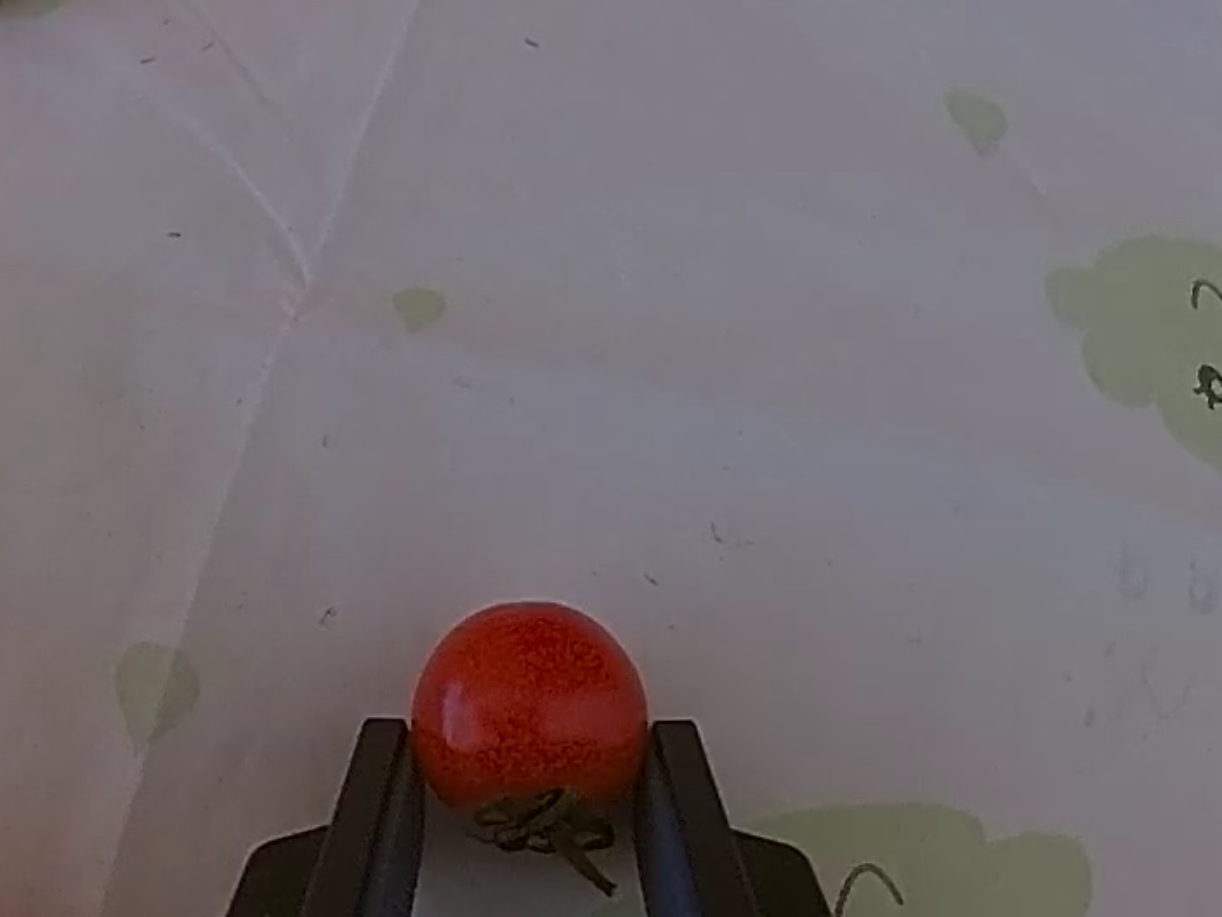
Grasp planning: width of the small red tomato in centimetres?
The small red tomato: about 2.6 cm.
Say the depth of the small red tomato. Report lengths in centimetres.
10.9 cm or so.
